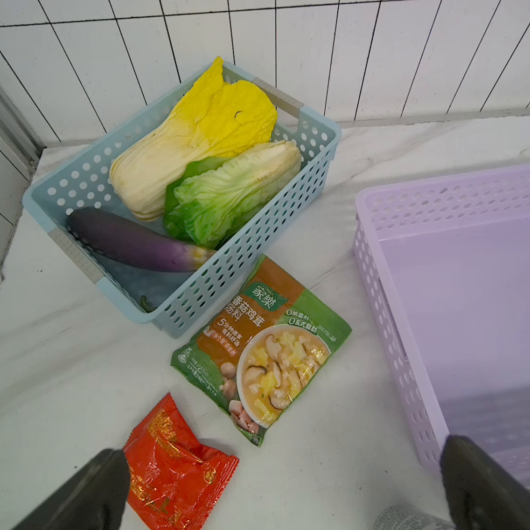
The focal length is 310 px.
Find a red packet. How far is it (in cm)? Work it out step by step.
Position in the image: (181, 473)
Opposite edges: (129, 436), (209, 512)
Size in pixels = √((209 - 129)² + (512 - 436)²) = 110 px
Real size ≈ 9.2 cm
Depth = focal length · real size / size in pixels = 310 · 9.2 / 110 = 25.9 cm
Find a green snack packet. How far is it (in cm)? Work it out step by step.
Position in the image: (255, 356)
Opposite edges: (214, 401), (308, 290)
Size in pixels = √((308 - 214)² + (401 - 290)²) = 145 px
Real size ≈ 14.3 cm
Depth = focal length · real size / size in pixels = 310 · 14.3 / 145 = 30.6 cm
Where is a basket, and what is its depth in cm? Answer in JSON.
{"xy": [529, 273], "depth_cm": 36.3}
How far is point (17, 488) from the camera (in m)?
0.28
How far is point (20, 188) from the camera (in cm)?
46.6
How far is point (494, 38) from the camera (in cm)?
42.2
